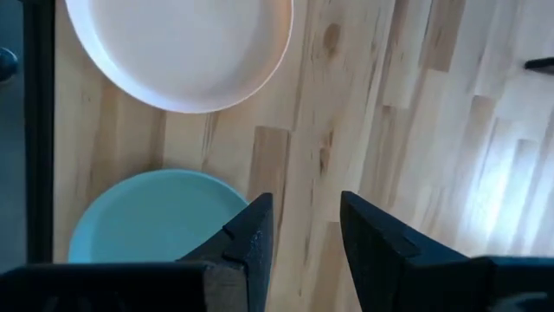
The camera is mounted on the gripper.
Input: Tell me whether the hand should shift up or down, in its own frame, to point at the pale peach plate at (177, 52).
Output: Up.
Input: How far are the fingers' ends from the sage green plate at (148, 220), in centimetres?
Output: 23.4 centimetres.
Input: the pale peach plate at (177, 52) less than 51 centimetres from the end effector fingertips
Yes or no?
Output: Yes.
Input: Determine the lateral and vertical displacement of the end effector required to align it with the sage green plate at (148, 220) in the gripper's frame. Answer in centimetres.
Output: 14.7 centimetres to the left, 10.5 centimetres down.
